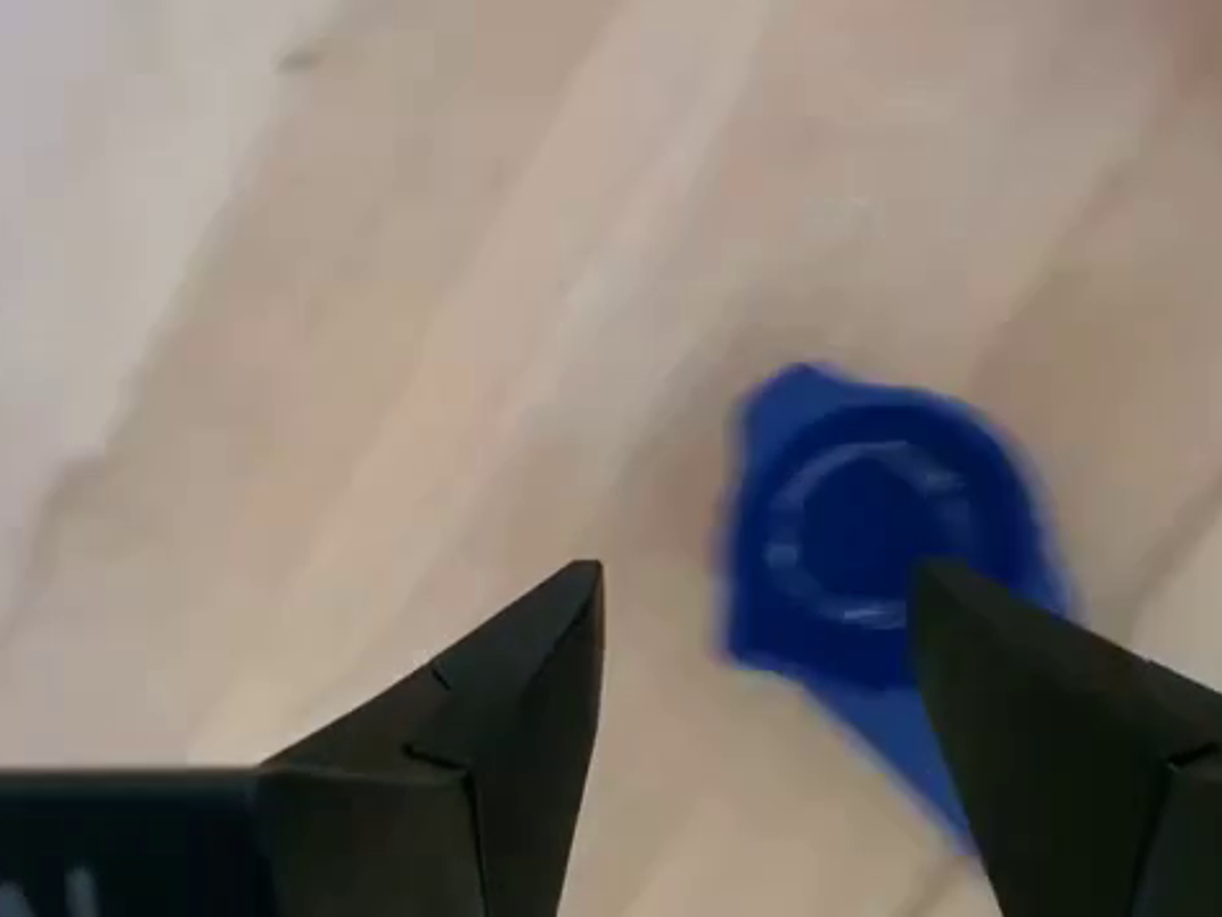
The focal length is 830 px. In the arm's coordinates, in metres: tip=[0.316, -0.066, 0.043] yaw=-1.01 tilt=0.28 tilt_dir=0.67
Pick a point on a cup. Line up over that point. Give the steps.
Cup: at (871, 538)
Where the gripper would land: (754, 565)
Error right in the picture ≈ 0.019 m
Error up in the picture ≈ 0.004 m
Picture right, in the arm's axes = (cos(yaw), sin(yaw)) = (cos(-1.01), sin(-1.01)) = (0.532, -0.847)
Picture up, in the arm's axes = (-sin(yaw), cos(yaw)) = (0.847, 0.532)
Move = error right * picture right + error up * picture up = 0.019 * (0.532, -0.847) + 0.004 * (0.847, 0.532) = (0.013, -0.014) m
Target = tip + move = (0.316, -0.066) + (0.013, -0.014) = (0.329, -0.080) m
Distance to move = sqrt(0.013^2 + (-0.014)^2) = 0.019 m
Already lined up (within 0.02 m)? 0.019 < 0.02, so yes
